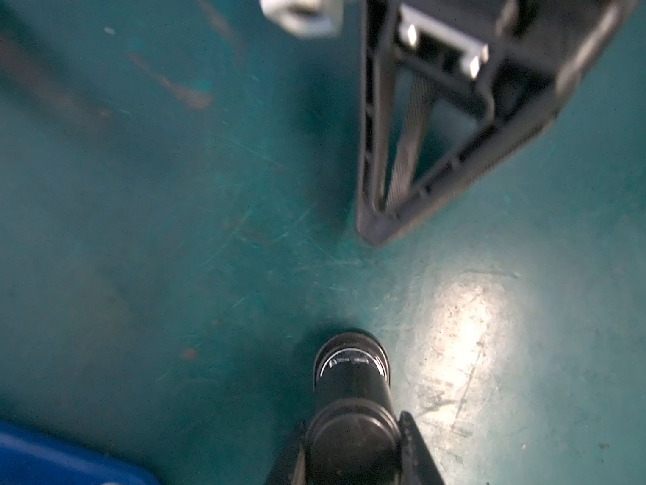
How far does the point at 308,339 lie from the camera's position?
0.492ft

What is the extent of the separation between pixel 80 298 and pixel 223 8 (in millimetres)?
173

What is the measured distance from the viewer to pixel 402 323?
15.0 centimetres

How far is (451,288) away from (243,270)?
11.5 centimetres

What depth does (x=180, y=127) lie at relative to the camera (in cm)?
17.2

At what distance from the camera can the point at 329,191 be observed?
6.44 inches

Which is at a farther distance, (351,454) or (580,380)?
(580,380)

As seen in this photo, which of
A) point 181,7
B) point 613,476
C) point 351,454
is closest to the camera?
point 351,454

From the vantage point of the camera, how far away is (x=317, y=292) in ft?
0.505

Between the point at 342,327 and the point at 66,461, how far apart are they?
0.143m

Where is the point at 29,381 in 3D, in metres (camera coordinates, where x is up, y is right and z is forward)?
(-0.064, -0.144, 0.150)

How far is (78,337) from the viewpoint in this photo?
153 mm

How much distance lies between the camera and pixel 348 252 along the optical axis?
0.157 m

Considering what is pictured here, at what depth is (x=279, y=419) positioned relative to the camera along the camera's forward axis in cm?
14.4

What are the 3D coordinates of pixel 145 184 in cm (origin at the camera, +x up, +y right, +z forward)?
(2.9, -9.6, 16.6)

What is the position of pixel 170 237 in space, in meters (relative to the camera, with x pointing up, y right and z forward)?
(0.002, -0.081, 0.161)

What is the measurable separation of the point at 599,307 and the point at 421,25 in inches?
6.81

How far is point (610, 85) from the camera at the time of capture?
0.172 m

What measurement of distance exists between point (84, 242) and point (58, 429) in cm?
8.6

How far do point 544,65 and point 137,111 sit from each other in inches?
7.57

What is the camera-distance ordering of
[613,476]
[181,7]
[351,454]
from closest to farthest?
[351,454] → [613,476] → [181,7]

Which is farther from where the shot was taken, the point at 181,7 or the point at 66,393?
the point at 181,7

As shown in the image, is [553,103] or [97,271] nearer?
[553,103]
